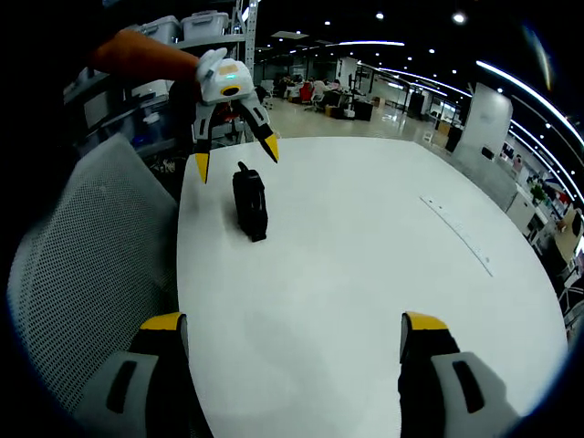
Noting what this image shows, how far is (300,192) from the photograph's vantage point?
15.96 inches

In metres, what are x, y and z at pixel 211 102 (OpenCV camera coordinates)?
(-0.121, -0.176, 0.216)

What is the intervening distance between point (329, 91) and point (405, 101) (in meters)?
2.86

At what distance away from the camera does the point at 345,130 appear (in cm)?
325.1

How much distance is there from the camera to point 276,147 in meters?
0.30

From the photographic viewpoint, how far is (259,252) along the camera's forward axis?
0.940 feet

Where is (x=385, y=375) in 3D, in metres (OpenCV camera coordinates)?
(0.108, 0.179, 0.161)

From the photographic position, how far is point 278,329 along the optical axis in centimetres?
20.5

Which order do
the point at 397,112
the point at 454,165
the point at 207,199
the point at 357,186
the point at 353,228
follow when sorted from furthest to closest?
the point at 397,112 → the point at 454,165 → the point at 357,186 → the point at 207,199 → the point at 353,228

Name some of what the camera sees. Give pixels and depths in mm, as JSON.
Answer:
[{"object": "tape measure", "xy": [248, 202], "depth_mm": 281}]

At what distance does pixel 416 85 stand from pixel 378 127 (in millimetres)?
2862

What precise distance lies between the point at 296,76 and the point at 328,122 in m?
2.93

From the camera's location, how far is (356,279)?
262 millimetres

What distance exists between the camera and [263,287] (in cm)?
24.5

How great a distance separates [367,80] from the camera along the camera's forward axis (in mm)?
4454

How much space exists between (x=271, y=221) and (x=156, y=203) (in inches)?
8.94

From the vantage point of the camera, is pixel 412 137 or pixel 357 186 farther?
pixel 412 137

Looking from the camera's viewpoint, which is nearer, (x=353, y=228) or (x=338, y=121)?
(x=353, y=228)
